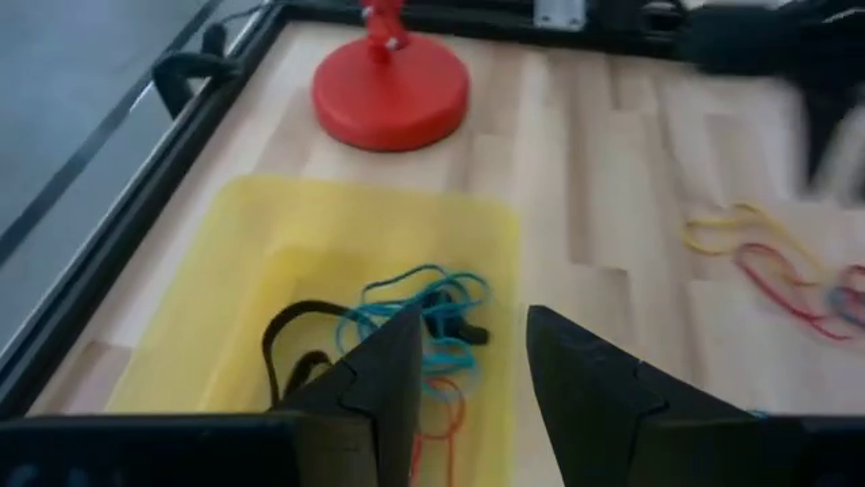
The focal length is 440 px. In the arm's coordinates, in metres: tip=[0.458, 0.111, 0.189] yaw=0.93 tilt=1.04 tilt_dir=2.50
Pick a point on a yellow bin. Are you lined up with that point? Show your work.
Yellow bin: at (272, 257)
Where the gripper would land if lowered vertically: (454, 479)
Error right in the image ≈ -0.131 m
Error up in the image ≈ 0.143 m
Image right, in the arm's axes = (cos(yaw), sin(yaw)) = (cos(0.93), sin(0.93)) = (0.598, 0.802)
Image up, in the arm's axes = (-sin(yaw), cos(yaw)) = (-0.802, 0.598)
Move = error right · image right + error up · image up = -0.131 · (0.598, 0.802) + 0.143 · (-0.802, 0.598) = (-0.193, -0.020) m
Target = tip + move = (0.458, 0.111) + (-0.193, -0.020) = (0.265, 0.091) m
Distance to move = √((-0.193)² + (-0.020)²) = 0.194 m
Lined up (within 0.02 m)? 0.194 ≥ 0.02, so no
